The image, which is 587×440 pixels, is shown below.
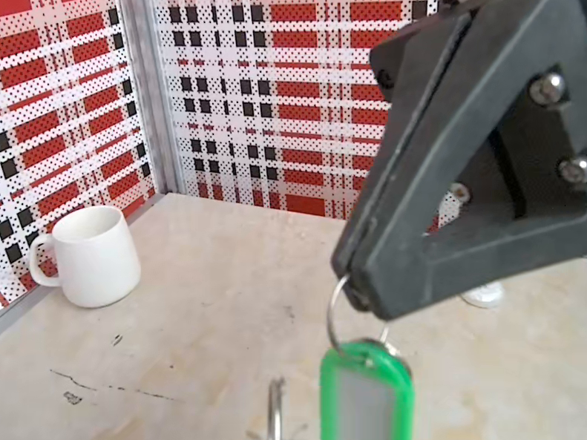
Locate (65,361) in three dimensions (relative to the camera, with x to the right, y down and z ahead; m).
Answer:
(-0.242, 0.140, 0.529)

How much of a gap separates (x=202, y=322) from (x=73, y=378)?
142mm

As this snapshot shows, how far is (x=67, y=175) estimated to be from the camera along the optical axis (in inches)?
28.03

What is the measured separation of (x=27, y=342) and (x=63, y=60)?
0.355 meters

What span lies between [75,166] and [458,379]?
57.4cm

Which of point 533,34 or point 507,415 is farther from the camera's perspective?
point 507,415

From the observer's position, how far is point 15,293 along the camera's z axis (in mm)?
660

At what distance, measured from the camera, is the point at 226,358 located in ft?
1.718

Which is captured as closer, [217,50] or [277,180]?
[217,50]

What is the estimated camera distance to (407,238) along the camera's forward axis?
111mm

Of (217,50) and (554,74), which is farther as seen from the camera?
(217,50)

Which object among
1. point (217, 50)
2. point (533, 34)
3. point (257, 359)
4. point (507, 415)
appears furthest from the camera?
point (217, 50)

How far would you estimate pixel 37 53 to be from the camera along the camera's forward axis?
2.065 ft

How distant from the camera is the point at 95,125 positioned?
74.6cm

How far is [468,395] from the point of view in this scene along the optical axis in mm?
472

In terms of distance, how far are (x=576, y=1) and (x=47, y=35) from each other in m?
0.677

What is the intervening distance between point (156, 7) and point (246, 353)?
52.6 centimetres

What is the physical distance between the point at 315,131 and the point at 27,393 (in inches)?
19.37

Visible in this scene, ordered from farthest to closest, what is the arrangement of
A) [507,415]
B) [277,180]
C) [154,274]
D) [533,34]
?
[277,180] → [154,274] → [507,415] → [533,34]

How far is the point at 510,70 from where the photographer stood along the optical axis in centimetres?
11.5

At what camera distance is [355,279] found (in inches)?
4.28

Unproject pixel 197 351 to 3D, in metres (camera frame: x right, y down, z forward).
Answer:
(-0.103, 0.129, 0.534)

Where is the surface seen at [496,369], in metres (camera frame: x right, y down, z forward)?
(0.193, 0.133, 0.494)
